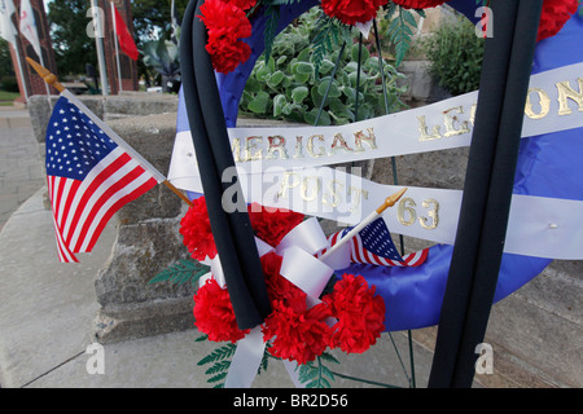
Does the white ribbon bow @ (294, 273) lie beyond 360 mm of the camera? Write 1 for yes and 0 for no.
1
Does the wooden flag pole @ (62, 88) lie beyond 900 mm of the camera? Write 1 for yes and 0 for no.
0
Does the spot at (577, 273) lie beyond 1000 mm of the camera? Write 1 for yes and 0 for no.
0
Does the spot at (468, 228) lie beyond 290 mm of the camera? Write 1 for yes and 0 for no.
1
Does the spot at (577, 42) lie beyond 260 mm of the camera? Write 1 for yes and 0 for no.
1
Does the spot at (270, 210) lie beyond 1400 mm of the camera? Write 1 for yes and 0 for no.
0
